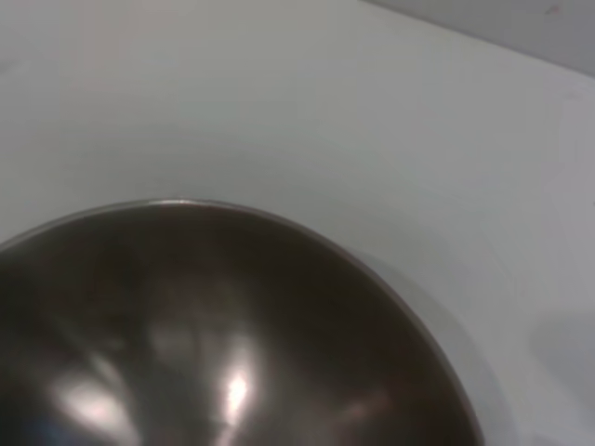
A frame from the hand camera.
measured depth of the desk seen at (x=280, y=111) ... 321 mm
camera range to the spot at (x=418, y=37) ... 343 mm
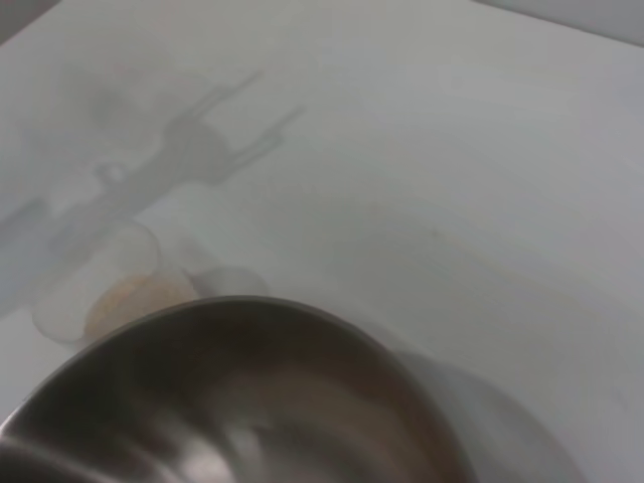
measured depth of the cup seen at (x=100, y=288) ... 410 mm
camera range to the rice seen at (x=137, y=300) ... 388 mm
